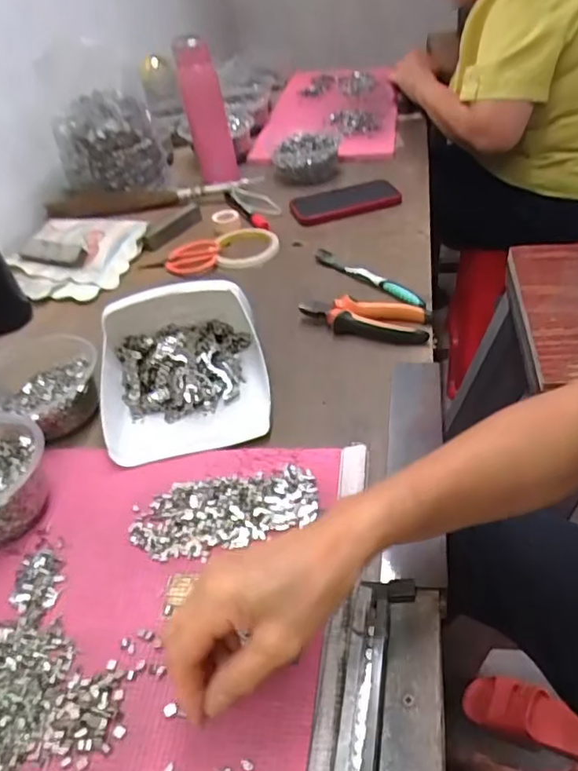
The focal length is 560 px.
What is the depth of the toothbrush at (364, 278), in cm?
71.3
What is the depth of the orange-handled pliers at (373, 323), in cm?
64.1
